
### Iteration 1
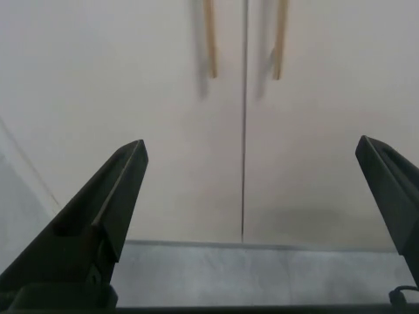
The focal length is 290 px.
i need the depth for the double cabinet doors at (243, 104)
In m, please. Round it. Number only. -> 0.40
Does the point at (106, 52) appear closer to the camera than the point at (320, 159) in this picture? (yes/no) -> Yes.
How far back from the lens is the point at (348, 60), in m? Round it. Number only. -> 0.33

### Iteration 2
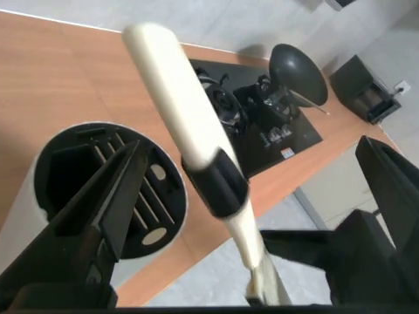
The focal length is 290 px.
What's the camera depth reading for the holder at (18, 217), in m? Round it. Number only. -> 0.22
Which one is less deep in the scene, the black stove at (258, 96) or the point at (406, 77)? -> black stove at (258, 96)
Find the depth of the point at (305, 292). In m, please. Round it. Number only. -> 1.71
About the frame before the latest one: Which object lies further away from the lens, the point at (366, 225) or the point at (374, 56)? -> point at (366, 225)
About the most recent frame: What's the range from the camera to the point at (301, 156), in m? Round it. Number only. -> 0.94
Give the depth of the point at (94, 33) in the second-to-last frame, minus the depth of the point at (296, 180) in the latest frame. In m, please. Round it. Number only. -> -0.48
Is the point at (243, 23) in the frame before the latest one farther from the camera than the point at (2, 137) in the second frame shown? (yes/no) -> No.
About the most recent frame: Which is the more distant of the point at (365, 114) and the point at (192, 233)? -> point at (365, 114)
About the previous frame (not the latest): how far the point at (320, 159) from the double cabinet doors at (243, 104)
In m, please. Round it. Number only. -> 0.17
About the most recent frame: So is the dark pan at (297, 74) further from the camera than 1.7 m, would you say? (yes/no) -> No.
